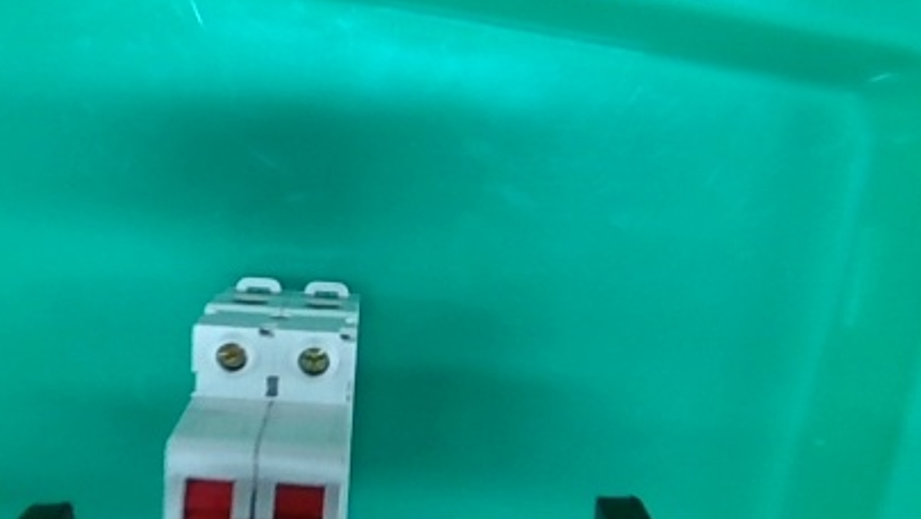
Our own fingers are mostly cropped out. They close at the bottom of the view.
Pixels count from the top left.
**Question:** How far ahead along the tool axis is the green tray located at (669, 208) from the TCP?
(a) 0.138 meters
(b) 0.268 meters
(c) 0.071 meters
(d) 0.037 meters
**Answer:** (c) 0.071 meters

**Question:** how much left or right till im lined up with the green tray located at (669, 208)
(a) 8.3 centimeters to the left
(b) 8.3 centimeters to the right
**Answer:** (b) 8.3 centimeters to the right

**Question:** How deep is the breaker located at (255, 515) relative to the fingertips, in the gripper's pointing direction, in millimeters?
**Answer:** 8 millimeters.

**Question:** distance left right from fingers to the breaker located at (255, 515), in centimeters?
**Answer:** 1.6 centimeters to the left.

